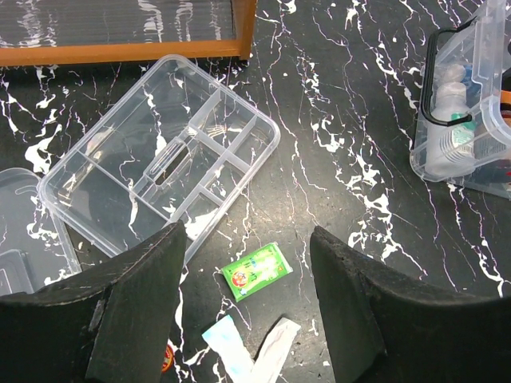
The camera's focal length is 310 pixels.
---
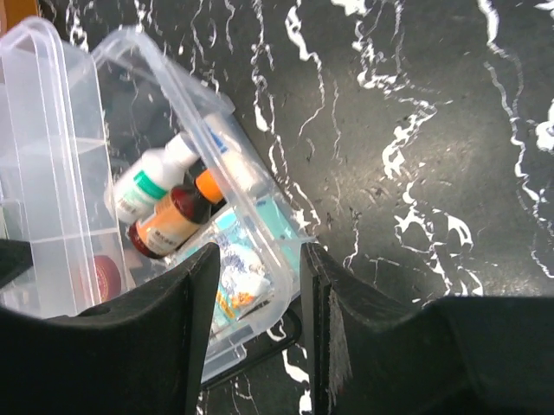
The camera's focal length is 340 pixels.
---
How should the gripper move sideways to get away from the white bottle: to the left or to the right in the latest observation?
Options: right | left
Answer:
right
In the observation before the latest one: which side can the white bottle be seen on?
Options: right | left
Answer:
right
